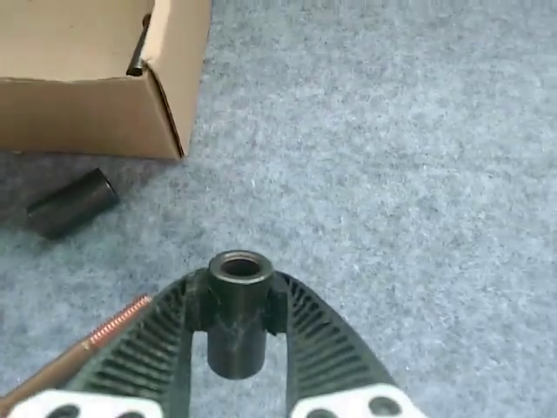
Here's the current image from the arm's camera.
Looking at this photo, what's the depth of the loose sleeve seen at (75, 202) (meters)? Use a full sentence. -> The range from the camera to the loose sleeve seen at (75, 202) is 0.171 m.
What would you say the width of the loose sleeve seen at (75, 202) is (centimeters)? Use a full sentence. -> The width of the loose sleeve seen at (75, 202) is 1.8 cm.
